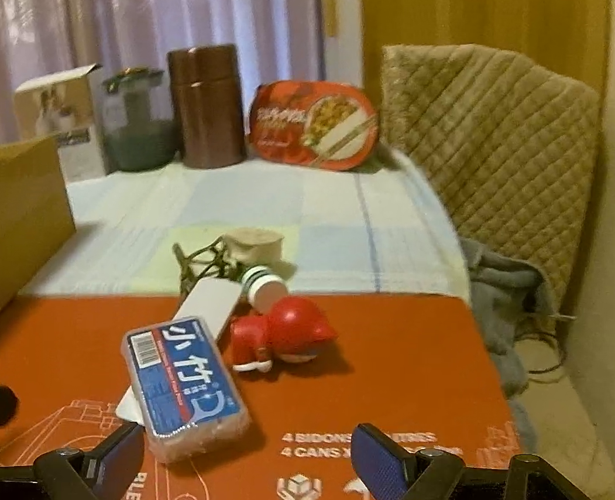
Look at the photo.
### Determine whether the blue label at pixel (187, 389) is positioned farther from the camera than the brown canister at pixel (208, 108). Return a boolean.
false

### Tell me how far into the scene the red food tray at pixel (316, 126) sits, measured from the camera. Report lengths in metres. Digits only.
0.630

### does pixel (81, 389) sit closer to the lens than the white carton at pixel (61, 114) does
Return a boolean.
true

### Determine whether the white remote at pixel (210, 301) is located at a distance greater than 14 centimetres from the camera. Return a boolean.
true

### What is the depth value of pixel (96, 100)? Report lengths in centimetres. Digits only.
61.7

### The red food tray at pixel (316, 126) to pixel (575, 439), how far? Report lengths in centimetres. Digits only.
64.9

